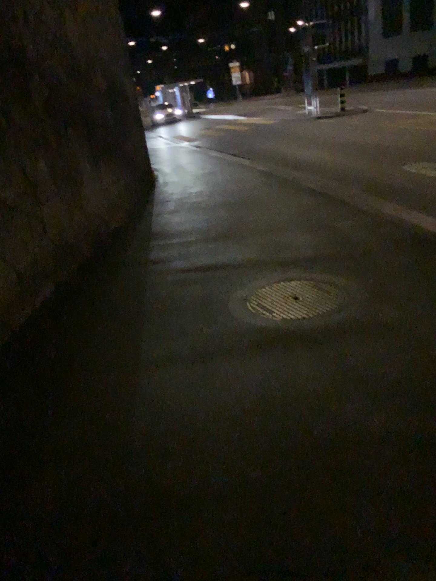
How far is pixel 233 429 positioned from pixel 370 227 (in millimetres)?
3387

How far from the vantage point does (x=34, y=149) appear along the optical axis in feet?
13.7

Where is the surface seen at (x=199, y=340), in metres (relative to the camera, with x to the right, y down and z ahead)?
(-0.11, 0.36, 3.06)

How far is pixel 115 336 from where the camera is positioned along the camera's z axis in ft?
10.7

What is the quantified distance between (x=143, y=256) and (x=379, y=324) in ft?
8.58

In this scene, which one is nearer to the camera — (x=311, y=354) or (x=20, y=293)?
(x=311, y=354)

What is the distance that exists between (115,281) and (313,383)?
2.34m

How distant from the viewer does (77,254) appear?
4.76 metres

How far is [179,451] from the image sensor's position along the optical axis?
210cm

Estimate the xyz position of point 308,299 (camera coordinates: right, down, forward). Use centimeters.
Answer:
(67, 11, 346)

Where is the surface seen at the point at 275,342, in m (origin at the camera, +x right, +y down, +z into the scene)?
(0.36, 0.36, 2.93)

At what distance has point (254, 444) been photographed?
208cm

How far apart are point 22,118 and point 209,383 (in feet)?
9.46

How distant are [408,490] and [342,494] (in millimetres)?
240

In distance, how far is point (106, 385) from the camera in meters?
2.67

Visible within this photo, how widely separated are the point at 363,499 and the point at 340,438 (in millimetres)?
332

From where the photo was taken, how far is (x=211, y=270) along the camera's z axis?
4258 millimetres

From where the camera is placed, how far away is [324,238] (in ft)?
15.6

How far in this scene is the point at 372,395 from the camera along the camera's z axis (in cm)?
231
